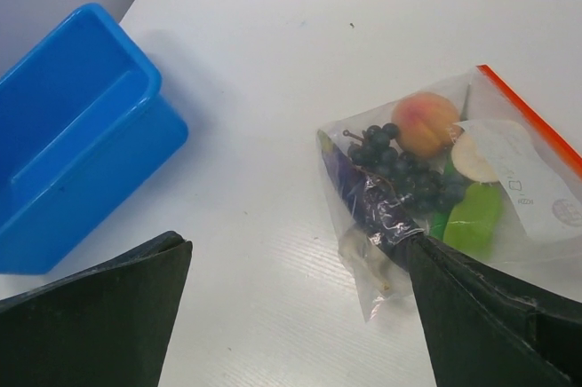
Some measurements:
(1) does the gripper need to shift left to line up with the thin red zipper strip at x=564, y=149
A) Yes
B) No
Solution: B
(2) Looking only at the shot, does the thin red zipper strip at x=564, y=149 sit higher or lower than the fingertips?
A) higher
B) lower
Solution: A
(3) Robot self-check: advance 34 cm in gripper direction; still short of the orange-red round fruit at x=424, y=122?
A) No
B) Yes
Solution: A
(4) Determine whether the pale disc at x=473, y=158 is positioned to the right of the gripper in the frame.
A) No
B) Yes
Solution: B
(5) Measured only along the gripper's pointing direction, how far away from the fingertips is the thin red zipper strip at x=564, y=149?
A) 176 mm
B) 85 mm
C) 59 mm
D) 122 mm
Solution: A
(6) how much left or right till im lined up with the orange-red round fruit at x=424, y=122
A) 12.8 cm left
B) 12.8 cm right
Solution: B
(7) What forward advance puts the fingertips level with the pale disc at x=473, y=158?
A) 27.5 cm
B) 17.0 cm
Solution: B
